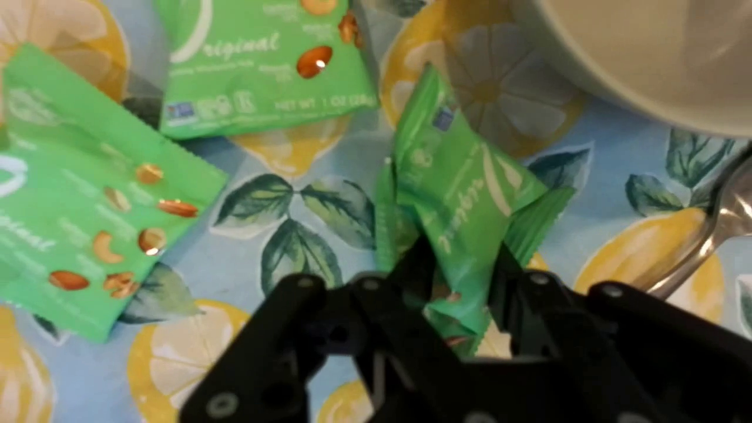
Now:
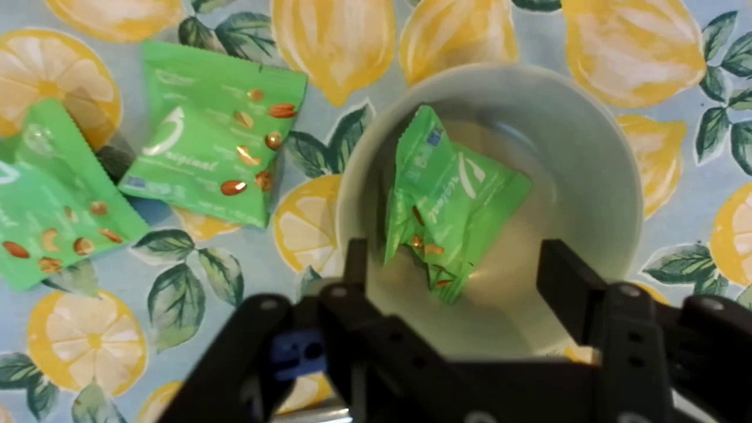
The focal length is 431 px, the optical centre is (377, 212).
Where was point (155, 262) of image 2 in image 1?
[251, 233]
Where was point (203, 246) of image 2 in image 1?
[304, 184]
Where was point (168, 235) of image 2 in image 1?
[253, 189]
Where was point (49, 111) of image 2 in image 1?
[30, 65]
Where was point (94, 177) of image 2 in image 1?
[124, 130]
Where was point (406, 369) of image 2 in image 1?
on the gripper
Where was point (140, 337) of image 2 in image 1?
hidden
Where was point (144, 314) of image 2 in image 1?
hidden
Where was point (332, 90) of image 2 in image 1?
out of view
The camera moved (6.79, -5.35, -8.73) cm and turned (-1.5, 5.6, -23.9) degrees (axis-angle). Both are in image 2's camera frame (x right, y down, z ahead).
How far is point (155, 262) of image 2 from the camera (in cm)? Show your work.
In image 1: (251, 233)
Lens distortion: small
With the camera's turn undone = (251, 233) rotated by (1.5, -5.6, 23.9) degrees = (210, 159)
Disparity in y = 159 − 262 = -103 px
Pixels from centre = 159 − 212 = -53 px
Depth = (focal length × move down − pixels from centre × move ahead) / disparity = (431 × (-5.35) − (-53) × (-8.73)) / (-103) = (-2305.85 − 462.69) / (-103) = -2768.54 / (-103) = 26.9 cm
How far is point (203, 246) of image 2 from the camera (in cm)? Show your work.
In image 1: (304, 184)
Lens distortion: small
With the camera's turn undone = (304, 184) rotated by (1.5, -5.6, 23.9) degrees = (281, 136)
Disparity in y = 136 − 246 = -110 px
Pixels from centre = 136 − 212 = -76 px
Depth = (focal length × move down − pixels from centre × move ahead) / disparity = (431 × (-5.35) − (-76) × (-8.73)) / (-110) = (-2305.85 − 663.48) / (-110) = -2969.33 / (-110) = 27.0 cm
